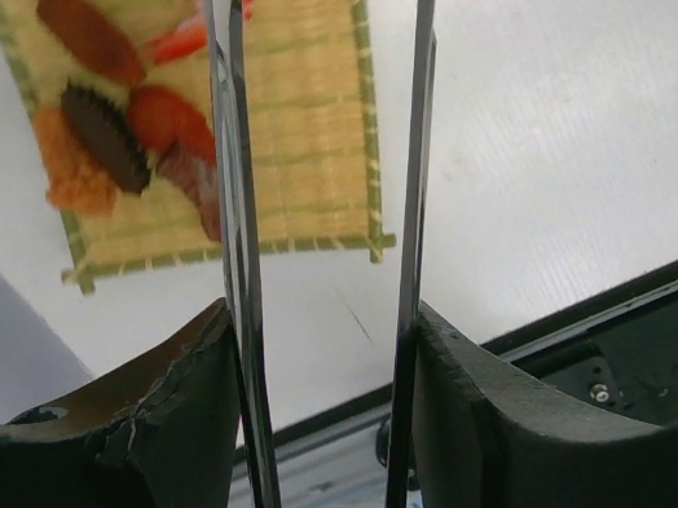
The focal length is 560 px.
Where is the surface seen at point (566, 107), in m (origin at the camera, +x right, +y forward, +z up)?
(0.142, 0.351, 0.092)

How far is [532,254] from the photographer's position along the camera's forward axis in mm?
400

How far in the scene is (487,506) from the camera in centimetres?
7.0

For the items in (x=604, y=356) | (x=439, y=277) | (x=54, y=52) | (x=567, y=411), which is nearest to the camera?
(x=567, y=411)

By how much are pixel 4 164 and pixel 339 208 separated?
220mm

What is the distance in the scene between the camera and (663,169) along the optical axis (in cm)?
37.2

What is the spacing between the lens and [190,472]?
9.1 cm

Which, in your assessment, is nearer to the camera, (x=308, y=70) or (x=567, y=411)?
(x=567, y=411)

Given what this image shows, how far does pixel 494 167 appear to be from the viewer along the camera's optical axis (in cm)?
36.8

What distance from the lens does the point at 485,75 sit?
0.340 m

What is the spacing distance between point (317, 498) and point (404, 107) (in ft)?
1.180

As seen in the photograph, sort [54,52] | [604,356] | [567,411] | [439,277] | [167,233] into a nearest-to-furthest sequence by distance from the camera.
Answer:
[567,411] < [54,52] < [167,233] < [439,277] < [604,356]

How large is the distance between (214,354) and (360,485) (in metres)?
0.445

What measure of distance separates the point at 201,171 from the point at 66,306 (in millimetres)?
160

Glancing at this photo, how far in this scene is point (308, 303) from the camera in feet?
1.359

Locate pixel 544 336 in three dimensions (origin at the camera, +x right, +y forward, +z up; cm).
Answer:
(16.0, 44.1, -6.4)

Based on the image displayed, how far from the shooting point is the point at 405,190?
1.226 ft

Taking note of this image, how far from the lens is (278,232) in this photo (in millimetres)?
375

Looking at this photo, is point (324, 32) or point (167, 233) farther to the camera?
point (167, 233)

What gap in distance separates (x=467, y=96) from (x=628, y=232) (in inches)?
6.10

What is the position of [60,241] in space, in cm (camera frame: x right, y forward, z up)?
(-19.4, 38.4, 0.9)

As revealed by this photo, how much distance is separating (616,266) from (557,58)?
0.528 ft
